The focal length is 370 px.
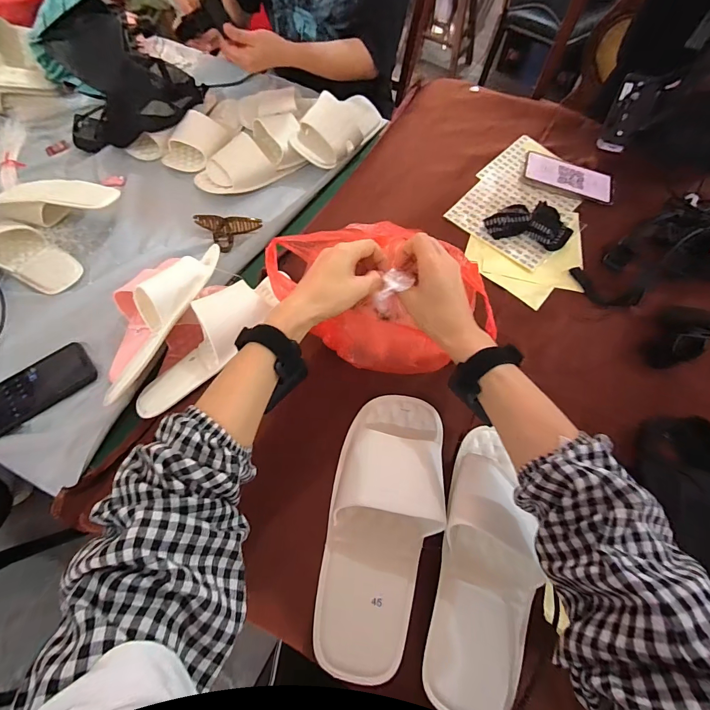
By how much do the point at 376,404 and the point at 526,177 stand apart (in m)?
0.514

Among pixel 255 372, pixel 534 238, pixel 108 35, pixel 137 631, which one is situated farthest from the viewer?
pixel 108 35

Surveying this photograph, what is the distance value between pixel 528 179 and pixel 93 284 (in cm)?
77.4

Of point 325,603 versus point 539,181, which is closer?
point 325,603

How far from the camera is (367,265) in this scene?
0.425 m

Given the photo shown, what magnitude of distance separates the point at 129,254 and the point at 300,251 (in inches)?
15.96

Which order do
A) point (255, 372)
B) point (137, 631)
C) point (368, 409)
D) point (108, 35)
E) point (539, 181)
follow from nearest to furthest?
point (137, 631)
point (255, 372)
point (368, 409)
point (539, 181)
point (108, 35)

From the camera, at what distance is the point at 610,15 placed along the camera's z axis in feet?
3.375

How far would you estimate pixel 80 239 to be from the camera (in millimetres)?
663

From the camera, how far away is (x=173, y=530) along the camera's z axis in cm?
23.6

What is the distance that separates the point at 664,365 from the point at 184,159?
0.925 m

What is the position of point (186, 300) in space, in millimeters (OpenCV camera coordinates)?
(-227, -74, 495)

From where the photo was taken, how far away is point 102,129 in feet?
2.496

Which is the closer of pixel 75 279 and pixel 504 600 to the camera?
pixel 504 600

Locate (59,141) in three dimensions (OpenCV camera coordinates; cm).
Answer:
(-62.9, -45.6, 78.1)

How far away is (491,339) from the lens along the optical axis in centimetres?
37.0

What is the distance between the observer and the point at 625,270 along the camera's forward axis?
55.8cm

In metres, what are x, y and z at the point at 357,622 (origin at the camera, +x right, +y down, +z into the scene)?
(0.002, 0.257, 0.353)

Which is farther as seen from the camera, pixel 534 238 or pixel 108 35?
pixel 108 35

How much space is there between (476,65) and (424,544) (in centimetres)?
280.9

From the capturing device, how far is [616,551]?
23.7 cm

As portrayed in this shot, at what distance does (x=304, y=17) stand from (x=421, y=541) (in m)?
1.150

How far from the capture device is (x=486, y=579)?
0.376 metres
